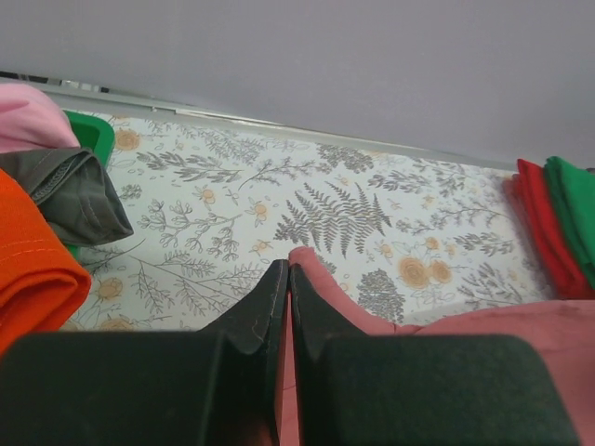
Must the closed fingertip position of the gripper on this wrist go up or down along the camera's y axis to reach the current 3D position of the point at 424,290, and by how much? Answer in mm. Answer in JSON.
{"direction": "down", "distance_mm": 56}

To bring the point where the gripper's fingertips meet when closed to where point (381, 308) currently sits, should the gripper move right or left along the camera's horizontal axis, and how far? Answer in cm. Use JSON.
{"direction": "right", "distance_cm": 9.9}

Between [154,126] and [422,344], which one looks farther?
[154,126]

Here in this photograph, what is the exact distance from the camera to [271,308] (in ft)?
0.31

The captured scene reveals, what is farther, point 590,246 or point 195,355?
point 590,246

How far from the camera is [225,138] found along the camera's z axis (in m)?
0.43

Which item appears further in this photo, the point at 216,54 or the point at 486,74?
the point at 486,74

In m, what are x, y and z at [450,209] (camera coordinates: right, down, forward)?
(0.221, -0.023, 0.502)

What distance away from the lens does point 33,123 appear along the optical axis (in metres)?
0.27

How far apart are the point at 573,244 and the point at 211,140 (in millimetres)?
475

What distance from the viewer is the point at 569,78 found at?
48.7 centimetres

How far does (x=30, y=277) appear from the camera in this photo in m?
0.12

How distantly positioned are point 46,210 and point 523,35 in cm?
51.5

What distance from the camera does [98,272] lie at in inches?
12.25

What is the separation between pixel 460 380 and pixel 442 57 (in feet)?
1.60

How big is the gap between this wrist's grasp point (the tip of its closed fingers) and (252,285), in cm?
21.0

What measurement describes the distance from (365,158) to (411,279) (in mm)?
174

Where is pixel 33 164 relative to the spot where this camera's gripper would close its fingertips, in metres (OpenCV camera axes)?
(-0.172, -0.060, 0.094)

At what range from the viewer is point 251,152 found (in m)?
0.43

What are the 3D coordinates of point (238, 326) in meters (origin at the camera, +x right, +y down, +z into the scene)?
(-0.012, 0.022, 0.081)

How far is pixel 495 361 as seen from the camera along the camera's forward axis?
0.103 feet

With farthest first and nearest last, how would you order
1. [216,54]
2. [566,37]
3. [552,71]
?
1. [552,71]
2. [566,37]
3. [216,54]

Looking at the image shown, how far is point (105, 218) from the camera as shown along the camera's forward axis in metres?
0.25

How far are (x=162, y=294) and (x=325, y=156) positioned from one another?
0.27 m

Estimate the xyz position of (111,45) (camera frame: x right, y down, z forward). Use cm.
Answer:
(-18.8, -19.0, 37.9)

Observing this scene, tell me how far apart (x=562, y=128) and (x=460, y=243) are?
303mm

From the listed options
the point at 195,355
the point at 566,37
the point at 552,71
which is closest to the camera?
the point at 195,355
